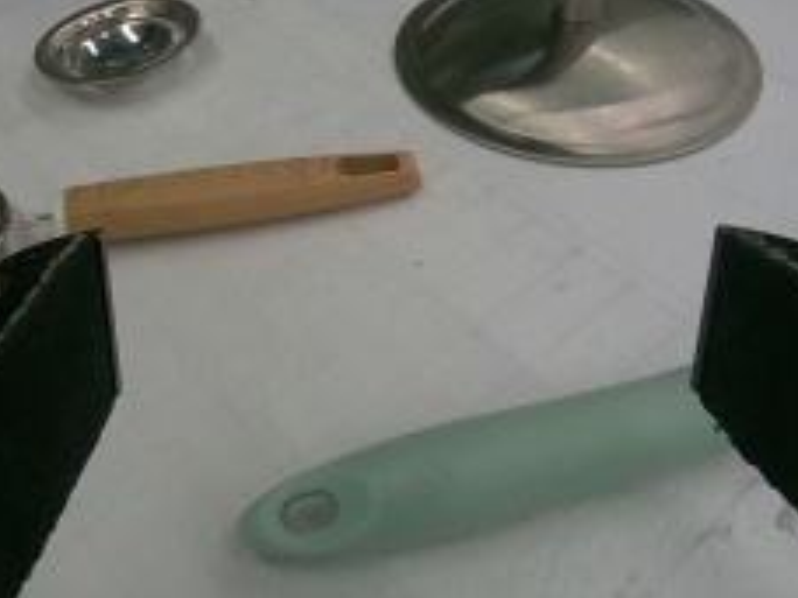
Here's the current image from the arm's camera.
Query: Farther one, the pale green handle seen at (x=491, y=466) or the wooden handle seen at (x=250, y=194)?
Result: the wooden handle
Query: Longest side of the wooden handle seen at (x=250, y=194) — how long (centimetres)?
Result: 11.6 centimeters
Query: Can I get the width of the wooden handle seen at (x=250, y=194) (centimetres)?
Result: 1.9 centimeters
